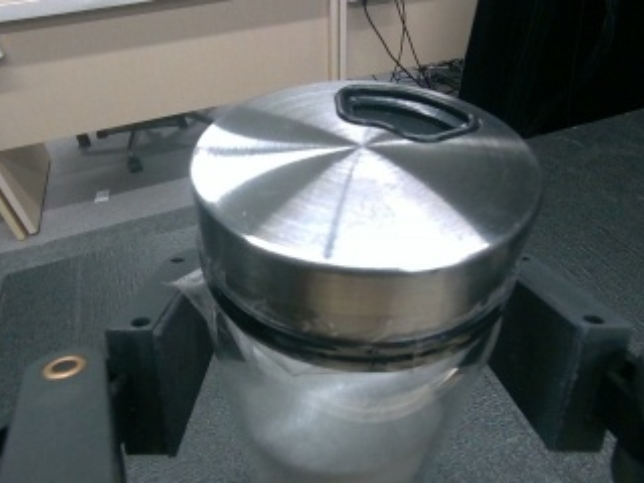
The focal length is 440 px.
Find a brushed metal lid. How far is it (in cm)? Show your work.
Position in the image: (367, 184)
Edges: (200, 212), (534, 212)
Size in the image = 534 - 200 = 334 px
Real size ≈ 4.6 cm
Depth = focal length × real size / size in the image = 440 × 4.6 / 334 = 6.1 cm
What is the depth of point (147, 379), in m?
0.070
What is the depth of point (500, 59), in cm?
139.3
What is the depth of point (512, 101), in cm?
143.8
